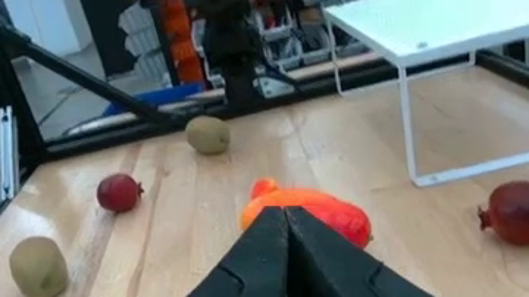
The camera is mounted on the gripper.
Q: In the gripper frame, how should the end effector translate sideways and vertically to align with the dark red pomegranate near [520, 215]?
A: Right by 19.8 centimetres / down by 11.4 centimetres
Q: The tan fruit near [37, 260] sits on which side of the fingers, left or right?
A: Left
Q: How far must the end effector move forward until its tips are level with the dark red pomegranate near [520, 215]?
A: 20.9 centimetres
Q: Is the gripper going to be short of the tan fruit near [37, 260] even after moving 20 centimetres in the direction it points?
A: Yes
